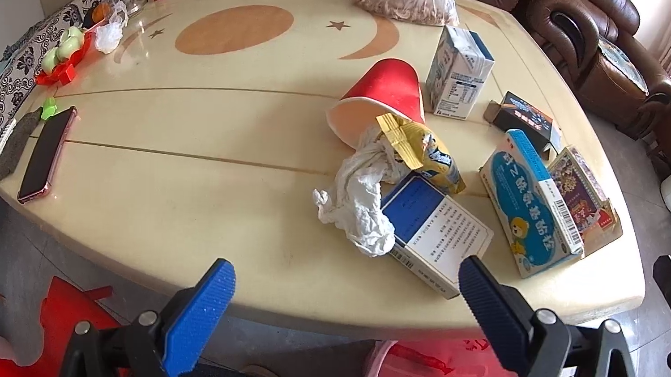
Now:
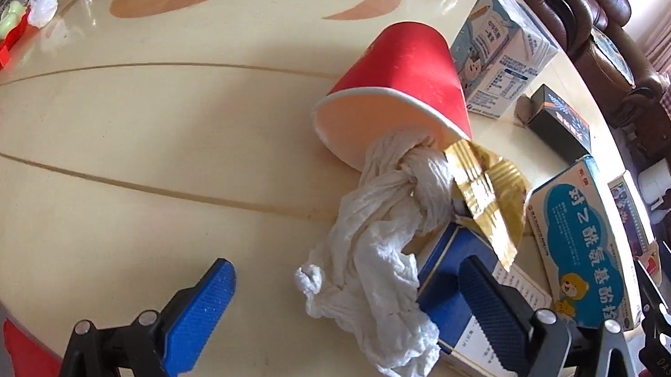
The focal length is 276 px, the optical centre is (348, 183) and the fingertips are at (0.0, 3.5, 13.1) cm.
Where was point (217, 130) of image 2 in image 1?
[269, 129]
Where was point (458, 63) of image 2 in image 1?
[431, 82]
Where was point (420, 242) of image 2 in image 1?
[390, 185]
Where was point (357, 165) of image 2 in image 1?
[355, 146]
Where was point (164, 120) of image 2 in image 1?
[232, 123]
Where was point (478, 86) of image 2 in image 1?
[441, 96]
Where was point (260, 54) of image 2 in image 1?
[295, 84]
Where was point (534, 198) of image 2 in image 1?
[485, 168]
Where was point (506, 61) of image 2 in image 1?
[455, 75]
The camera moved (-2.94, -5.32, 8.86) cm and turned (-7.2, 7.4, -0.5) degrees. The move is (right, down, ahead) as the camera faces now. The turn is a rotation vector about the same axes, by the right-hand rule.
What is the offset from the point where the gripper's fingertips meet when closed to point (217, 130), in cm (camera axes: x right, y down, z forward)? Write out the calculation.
Match in image 1: (269, 129)
Lens distortion: large, but it mostly cancels out here
With the camera's turn undone = (269, 129) rotated by (7.2, -7.4, 0.5) degrees = (226, 87)
Shift in y = 87 - 130 = -43 px
Pixels from centre = 87 - 183 = -96 px
Depth = (focal length * move down - pixels from centre * move ahead) / shift = (276 * (-5.32) - (-96) * 8.86) / (-43) = (-1468.32 - (-850.56)) / (-43) = -617.76 / (-43) = 14.4 cm
Right of the camera ≈ -7.5 cm
Down from the camera ≈ -3.1 cm
Offset = (right, down, depth) - fingertips = (-7.5, -3.1, 14.4) - (0.0, 3.5, 13.1) = (-7.5, -6.6, 1.3) cm
Between the fingers? no
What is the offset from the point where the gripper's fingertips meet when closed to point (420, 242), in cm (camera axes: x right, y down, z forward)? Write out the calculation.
Match in image 1: (390, 185)
Lens distortion: small
With the camera's turn undone = (390, 185) rotated by (7.2, -7.4, 0.5) degrees = (354, 150)
Shift in y = 150 - 242 = -92 px
Pixels from centre = 150 - 183 = -33 px
Depth = (focal length * move down - pixels from centre * move ahead) / shift = (276 * (-5.32) - (-33) * 8.86) / (-92) = (-1468.32 - (-292.38)) / (-92) = -1175.94 / (-92) = 12.8 cm
Right of the camera ≈ 3.5 cm
Down from the camera ≈ 2.8 cm
Offset = (right, down, depth) - fingertips = (3.5, 2.8, 12.8) - (0.0, 3.5, 13.1) = (3.5, -0.7, -0.3) cm
Between the fingers? maybe
